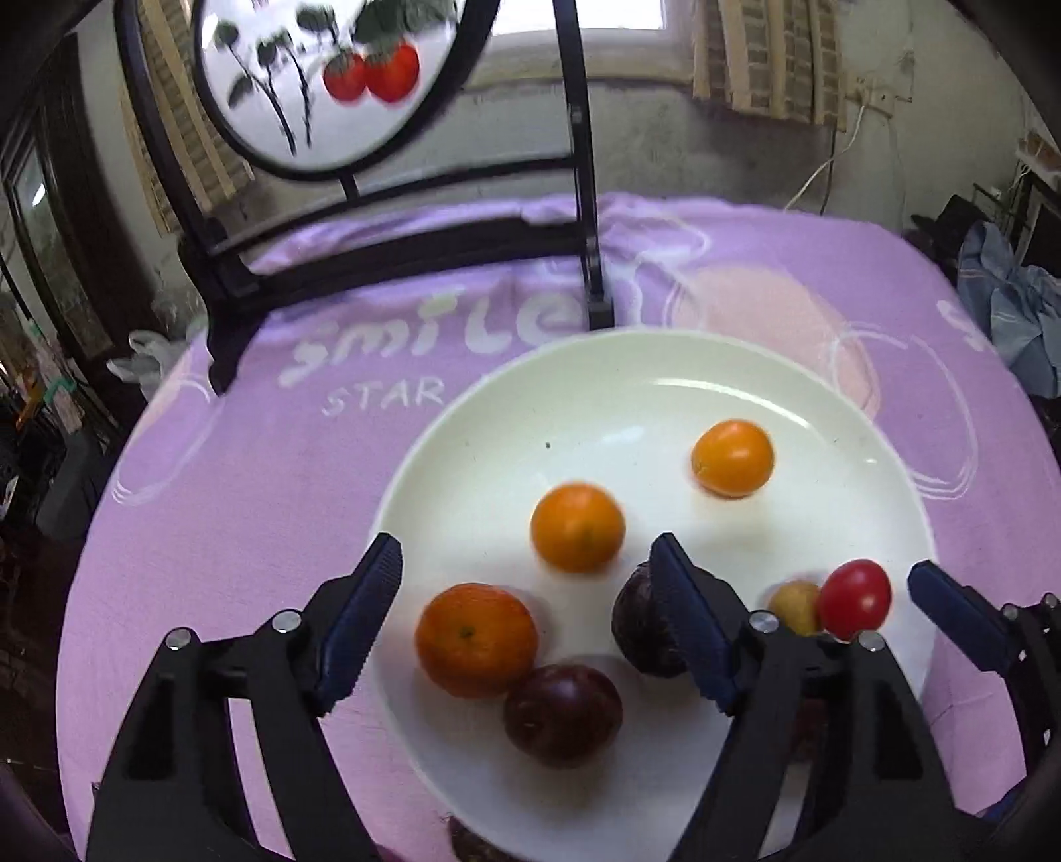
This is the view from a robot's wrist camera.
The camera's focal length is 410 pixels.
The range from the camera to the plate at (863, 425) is 15.8 centimetres.
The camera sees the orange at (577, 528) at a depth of 14.8 centimetres.
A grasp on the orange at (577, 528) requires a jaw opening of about 3.8 centimetres.
